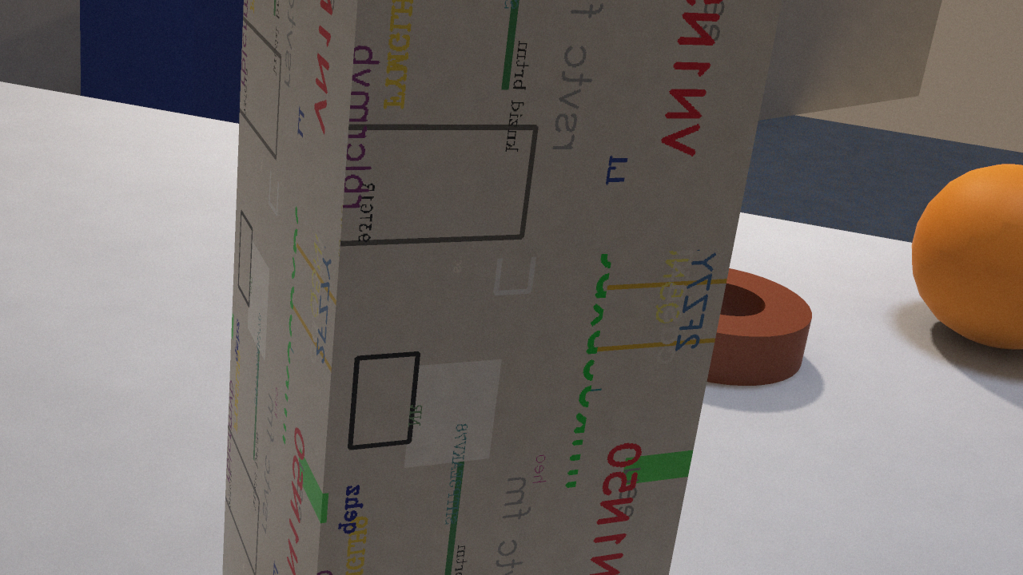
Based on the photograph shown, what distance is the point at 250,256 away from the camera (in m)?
0.253

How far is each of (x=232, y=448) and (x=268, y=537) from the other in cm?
3.4

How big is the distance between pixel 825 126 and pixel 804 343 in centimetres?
442.4

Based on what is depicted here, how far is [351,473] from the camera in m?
0.212

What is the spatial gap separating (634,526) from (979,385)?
0.272 metres

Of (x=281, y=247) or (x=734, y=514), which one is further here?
(x=734, y=514)

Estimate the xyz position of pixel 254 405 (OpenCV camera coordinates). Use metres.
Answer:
(-0.052, 0.024, 0.257)

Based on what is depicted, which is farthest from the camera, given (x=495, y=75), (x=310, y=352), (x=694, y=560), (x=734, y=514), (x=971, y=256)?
(x=971, y=256)

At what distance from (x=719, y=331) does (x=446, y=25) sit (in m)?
0.270

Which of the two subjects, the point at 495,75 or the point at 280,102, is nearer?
the point at 495,75

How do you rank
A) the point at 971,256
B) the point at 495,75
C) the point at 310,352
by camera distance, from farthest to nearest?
the point at 971,256, the point at 310,352, the point at 495,75

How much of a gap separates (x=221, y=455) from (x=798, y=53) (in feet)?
14.996

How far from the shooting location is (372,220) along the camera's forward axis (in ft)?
0.640

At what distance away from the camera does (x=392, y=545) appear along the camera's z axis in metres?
0.221

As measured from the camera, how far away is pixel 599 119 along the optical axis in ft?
0.668

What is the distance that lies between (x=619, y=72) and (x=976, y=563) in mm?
222

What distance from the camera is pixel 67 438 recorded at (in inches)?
14.25

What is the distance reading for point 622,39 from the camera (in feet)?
0.655

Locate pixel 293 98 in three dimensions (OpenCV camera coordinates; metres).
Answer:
(-0.037, -0.032, 0.216)

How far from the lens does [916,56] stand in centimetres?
527.7

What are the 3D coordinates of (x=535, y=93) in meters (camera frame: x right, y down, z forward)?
(0.004, -0.030, 0.197)

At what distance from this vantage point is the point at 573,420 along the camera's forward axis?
0.226m

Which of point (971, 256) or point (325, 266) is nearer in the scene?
point (325, 266)
